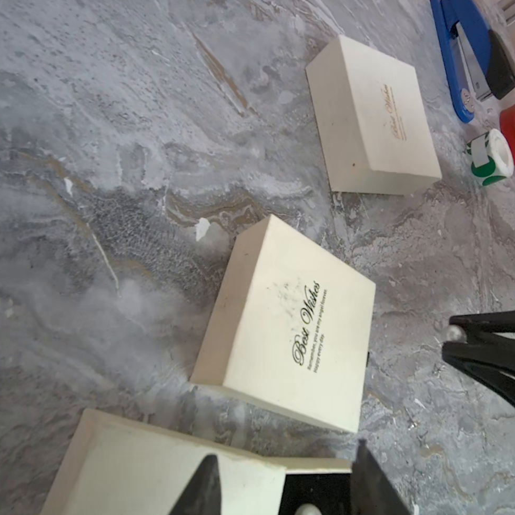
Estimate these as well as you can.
Please give the horizontal and the vertical move that line up the jaws with the box near (364, 87).
Answer:
You'd go 53 mm to the right and 80 mm up.
Compute the distance along the gripper's forward axis from the finger tips to the box near (364, 87).
Answer:
About 202 mm.
